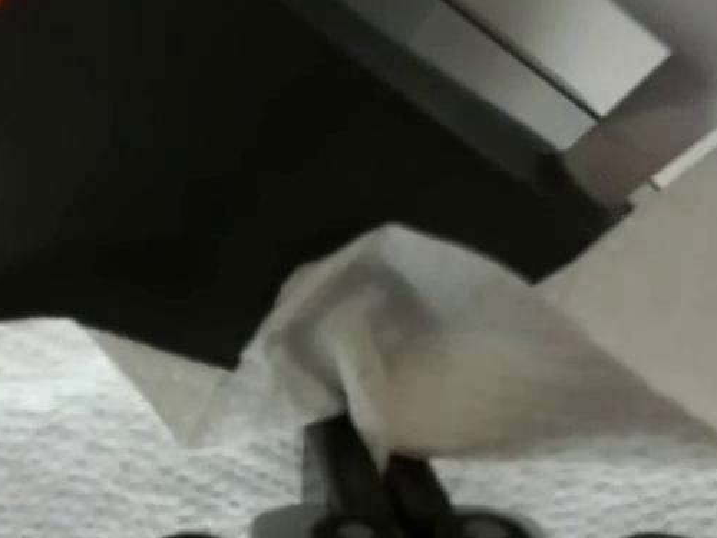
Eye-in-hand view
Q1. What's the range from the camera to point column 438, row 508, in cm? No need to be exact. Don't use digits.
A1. Fourteen centimetres.

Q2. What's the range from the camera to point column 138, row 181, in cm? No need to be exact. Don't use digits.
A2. Fifteen centimetres.

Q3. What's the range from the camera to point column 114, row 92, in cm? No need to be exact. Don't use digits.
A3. Fourteen centimetres.

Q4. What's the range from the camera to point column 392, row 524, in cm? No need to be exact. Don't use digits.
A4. Thirteen centimetres.

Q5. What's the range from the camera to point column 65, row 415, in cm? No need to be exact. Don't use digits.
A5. Sixteen centimetres.

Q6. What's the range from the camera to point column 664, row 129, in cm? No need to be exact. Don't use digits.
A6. Seventeen centimetres.

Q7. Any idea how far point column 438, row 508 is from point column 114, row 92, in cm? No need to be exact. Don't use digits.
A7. Seven centimetres.

